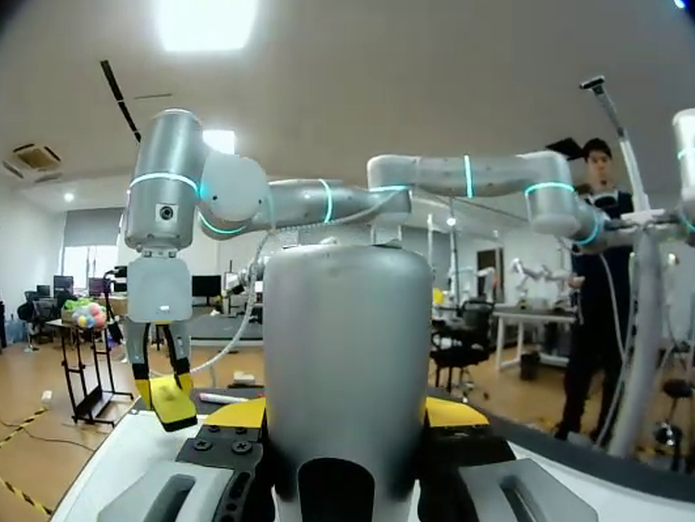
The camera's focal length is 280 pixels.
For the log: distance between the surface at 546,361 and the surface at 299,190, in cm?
Approx. 362.2 cm

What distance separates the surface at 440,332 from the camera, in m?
Approx. 1.947 m

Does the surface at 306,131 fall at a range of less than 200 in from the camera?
Yes

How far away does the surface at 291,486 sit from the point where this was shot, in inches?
Approx. 2.5 in

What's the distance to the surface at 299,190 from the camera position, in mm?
Approx. 460 mm

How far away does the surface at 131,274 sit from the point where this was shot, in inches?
Approx. 9.7 in

